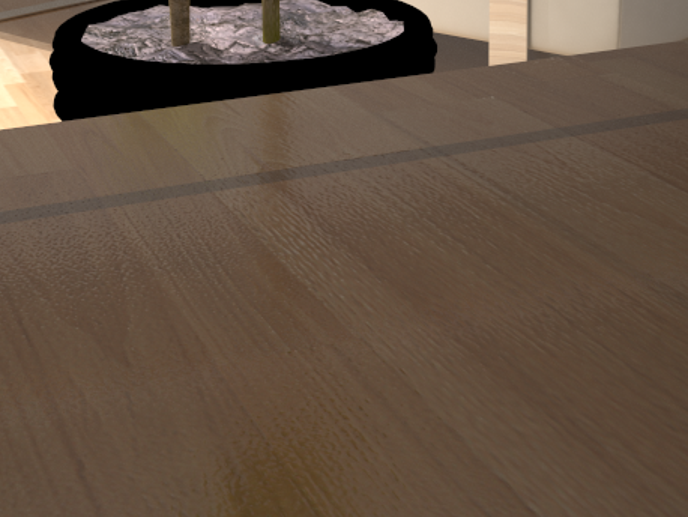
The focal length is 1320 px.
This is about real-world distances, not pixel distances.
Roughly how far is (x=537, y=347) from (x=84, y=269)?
5.9 inches

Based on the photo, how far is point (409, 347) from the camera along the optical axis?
39 centimetres

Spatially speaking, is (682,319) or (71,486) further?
(682,319)

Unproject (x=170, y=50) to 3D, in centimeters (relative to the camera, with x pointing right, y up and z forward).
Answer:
(-16, 19, 121)

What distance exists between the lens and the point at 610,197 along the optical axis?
1.64 ft

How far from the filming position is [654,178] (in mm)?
519

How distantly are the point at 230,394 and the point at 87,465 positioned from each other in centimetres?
5

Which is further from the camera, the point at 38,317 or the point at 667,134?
the point at 667,134

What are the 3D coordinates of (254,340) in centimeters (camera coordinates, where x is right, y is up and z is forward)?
(-3, -2, 39)

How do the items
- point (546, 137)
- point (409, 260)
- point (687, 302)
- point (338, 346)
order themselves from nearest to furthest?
point (338, 346), point (687, 302), point (409, 260), point (546, 137)

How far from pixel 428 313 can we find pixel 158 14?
1.01 metres

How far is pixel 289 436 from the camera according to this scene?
0.35m

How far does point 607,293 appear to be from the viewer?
16.7 inches

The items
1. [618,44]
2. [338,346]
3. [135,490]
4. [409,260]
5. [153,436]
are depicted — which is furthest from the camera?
[618,44]

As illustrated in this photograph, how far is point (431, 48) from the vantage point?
1247 millimetres

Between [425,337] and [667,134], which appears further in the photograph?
[667,134]

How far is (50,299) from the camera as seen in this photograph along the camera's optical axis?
0.42m

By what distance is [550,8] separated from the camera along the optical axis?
1720 millimetres

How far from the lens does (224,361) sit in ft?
1.25

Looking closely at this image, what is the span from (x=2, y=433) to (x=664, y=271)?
0.21 metres

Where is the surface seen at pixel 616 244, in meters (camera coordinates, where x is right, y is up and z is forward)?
(0.09, 0.01, 0.46)

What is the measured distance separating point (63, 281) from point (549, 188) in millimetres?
188

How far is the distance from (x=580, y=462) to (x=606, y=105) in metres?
0.30
